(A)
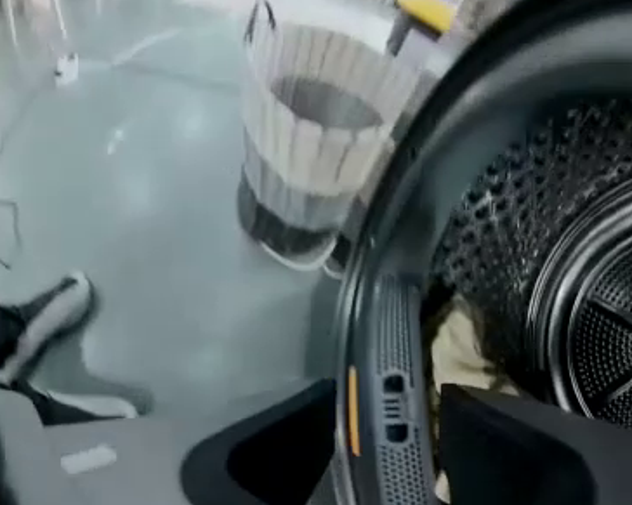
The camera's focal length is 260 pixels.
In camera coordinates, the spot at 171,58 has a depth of 1020 mm.
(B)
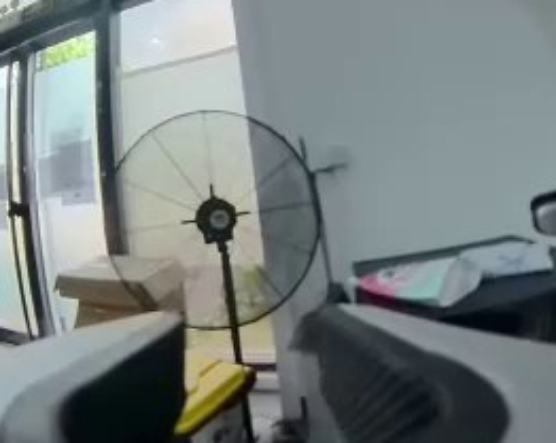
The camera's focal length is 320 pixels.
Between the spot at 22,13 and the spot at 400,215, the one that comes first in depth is the spot at 400,215.
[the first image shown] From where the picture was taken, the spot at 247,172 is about 558 mm away.
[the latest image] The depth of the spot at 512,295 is 643 mm.
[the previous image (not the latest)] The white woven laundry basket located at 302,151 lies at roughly 363 mm from the camera.
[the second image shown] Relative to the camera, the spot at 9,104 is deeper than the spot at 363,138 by 505 mm.
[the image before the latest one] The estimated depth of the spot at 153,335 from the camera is 516 mm.
